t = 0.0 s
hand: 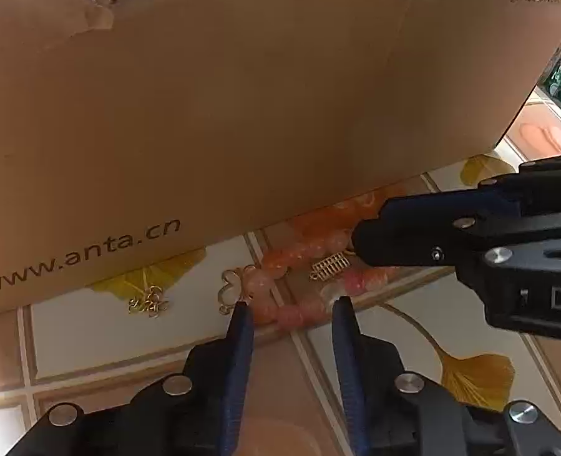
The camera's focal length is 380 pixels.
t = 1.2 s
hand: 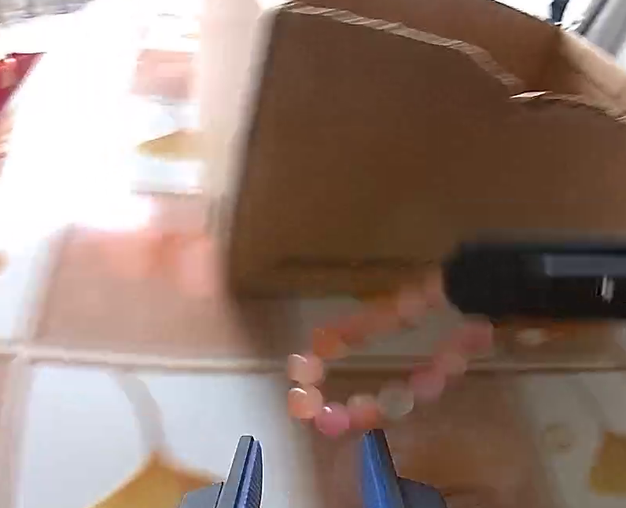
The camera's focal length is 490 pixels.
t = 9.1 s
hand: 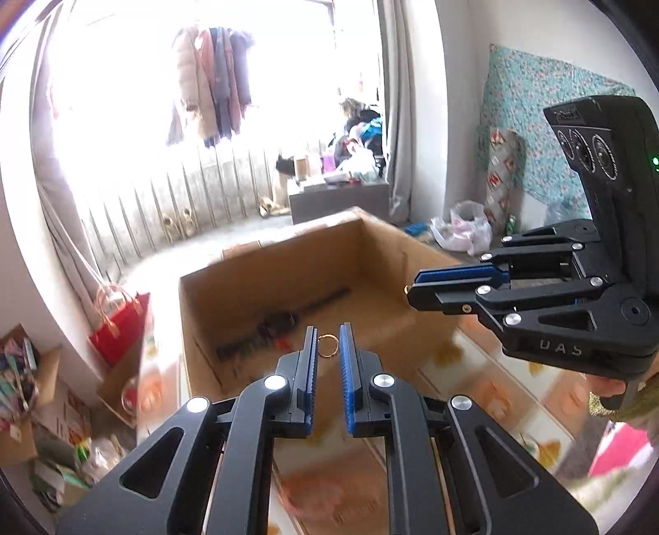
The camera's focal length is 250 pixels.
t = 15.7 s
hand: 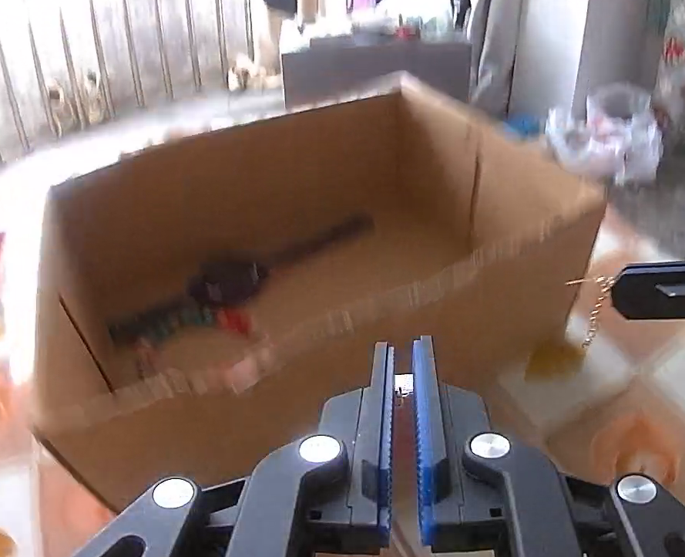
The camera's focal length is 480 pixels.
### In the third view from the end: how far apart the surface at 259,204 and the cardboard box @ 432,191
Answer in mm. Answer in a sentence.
The straight-line distance between the surface at 259,204 and the cardboard box @ 432,191 is 60 millimeters.

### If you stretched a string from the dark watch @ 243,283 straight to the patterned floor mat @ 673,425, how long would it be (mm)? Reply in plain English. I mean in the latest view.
Straight-line distance, the dark watch @ 243,283 to the patterned floor mat @ 673,425: 304 millimeters.

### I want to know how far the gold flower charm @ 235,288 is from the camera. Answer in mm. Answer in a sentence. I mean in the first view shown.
The gold flower charm @ 235,288 lies at roughly 136 millimeters from the camera.

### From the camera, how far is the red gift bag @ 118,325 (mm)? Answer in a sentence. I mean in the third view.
The range from the camera to the red gift bag @ 118,325 is 702 millimeters.

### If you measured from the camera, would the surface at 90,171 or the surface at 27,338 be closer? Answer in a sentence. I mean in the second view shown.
Of the surface at 27,338 and the surface at 90,171, the one nearer the lens is the surface at 27,338.

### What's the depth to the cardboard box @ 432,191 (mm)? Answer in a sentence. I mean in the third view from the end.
In camera coordinates, the cardboard box @ 432,191 has a depth of 167 millimeters.

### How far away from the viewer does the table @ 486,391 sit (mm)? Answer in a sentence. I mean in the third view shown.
The estimated depth of the table @ 486,391 from the camera is 227 millimeters.

